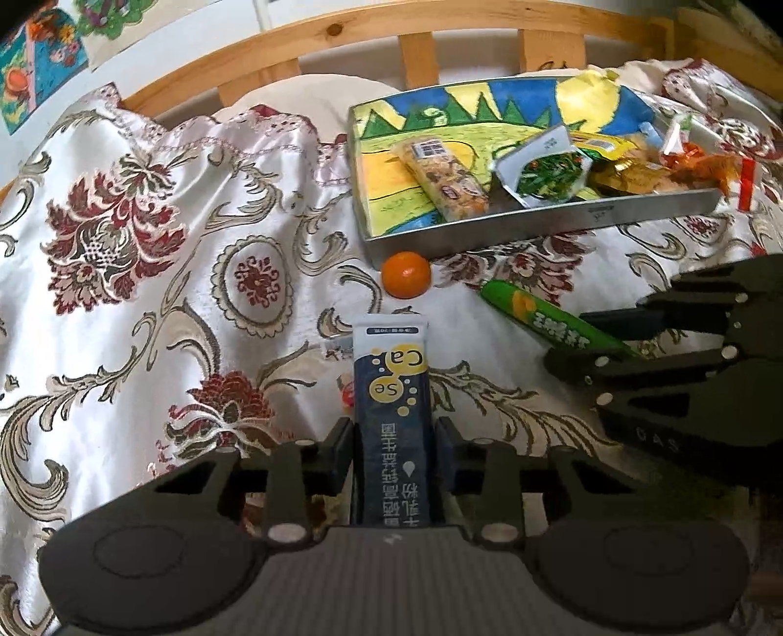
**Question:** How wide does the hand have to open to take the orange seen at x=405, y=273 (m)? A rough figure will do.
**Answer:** Around 0.03 m.

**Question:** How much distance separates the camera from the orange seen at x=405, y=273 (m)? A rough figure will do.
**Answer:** Around 0.23 m.

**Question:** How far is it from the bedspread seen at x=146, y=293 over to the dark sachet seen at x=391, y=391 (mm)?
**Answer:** Around 227 mm.

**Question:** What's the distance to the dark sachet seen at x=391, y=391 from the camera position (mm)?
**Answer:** Around 157 mm.

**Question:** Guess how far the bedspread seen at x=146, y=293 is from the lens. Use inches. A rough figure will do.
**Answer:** Around 10 in.

